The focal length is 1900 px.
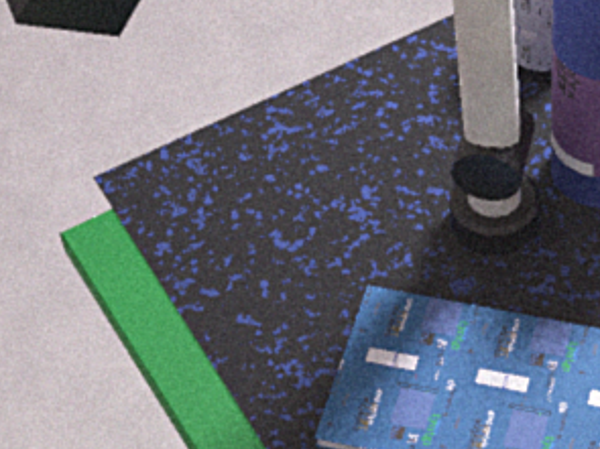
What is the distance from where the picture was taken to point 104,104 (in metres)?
2.569

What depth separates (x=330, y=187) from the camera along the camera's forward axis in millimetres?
1597

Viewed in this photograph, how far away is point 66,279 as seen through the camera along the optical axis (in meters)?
2.392

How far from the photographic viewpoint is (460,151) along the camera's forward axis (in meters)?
1.464

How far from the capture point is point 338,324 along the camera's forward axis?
151.0cm

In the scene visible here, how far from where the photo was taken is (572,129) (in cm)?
149.7

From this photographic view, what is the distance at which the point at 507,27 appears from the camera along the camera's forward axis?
136.1 centimetres

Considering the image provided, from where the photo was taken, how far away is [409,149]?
161.6cm
